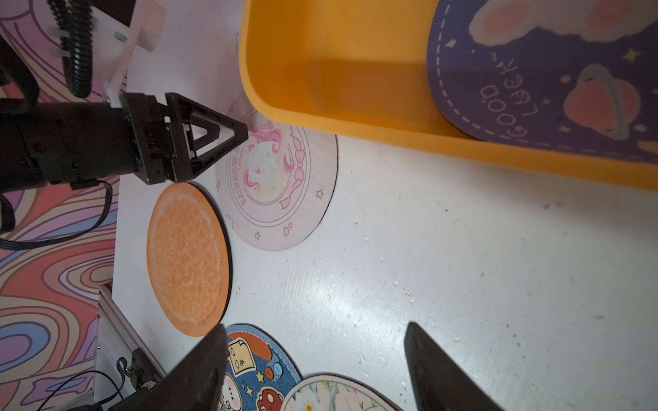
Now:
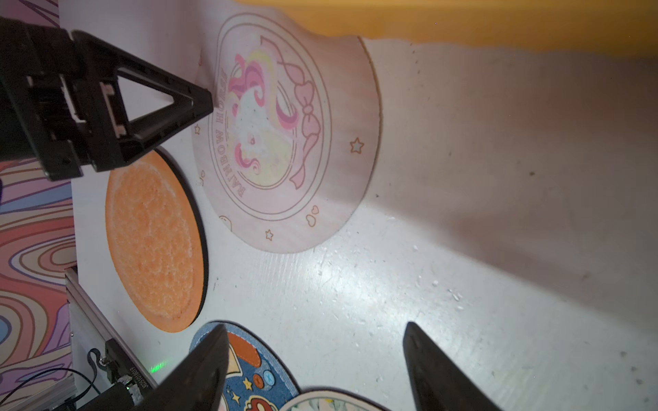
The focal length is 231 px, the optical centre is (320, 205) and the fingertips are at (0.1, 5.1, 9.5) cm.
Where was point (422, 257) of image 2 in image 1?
[386, 265]
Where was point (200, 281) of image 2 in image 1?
[225, 290]
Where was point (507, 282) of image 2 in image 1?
[438, 280]
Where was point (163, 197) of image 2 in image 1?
[199, 223]
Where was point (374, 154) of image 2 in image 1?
[328, 201]
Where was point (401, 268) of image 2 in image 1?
[373, 273]
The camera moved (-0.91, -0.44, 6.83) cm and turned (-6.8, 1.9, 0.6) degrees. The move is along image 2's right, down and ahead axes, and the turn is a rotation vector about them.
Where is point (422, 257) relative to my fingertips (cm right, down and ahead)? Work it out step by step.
Same point in image 1: (386, 265)
Lens distortion: small
Without the rotation = (386, 265) rotated by (6.8, -1.9, -0.6) degrees = (377, 235)
Disparity in x = 377 − 422 = -45 px
Pixels from centre = 377 − 320 = 57 px
Depth = (focal length × move right − pixels from centre × move ahead) / disparity = (231 × (-0.91) − 57 × 6.83) / (-45) = (-210.21 − 389.31) / (-45) = -599.52 / (-45) = 13.3 cm
Right of the camera ≈ 5.9 cm
Down from the camera ≈ 2.8 cm
Offset = (right, down, depth) − fingertips = (5.9, 2.8, 13.3) − (0.1, 5.1, 9.5) = (5.8, -2.3, 3.8) cm
Between the fingers? no
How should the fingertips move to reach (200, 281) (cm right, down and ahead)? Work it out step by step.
Same point in image 1: (225, 290)
Lens distortion: small
Without the rotation = (225, 290) rotated by (6.8, -1.9, -0.6) degrees = (220, 262)
Disparity in x = 220 − 200 = 20 px
Pixels from centre = 220 − 320 = -100 px
Depth = (focal length × move right − pixels from centre × move ahead) / disparity = (231 × (-0.91) − (-100) × 6.83) / 20 = (-210.21 − (-683)) / 20 = 472.79 / 20 = 23.6 cm
Right of the camera ≈ -12.2 cm
Down from the camera ≈ 7.3 cm
Offset = (right, down, depth) − fingertips = (-12.2, 7.3, 23.6) − (0.1, 5.1, 9.5) = (-12.3, 2.2, 14.1) cm
Between the fingers? no
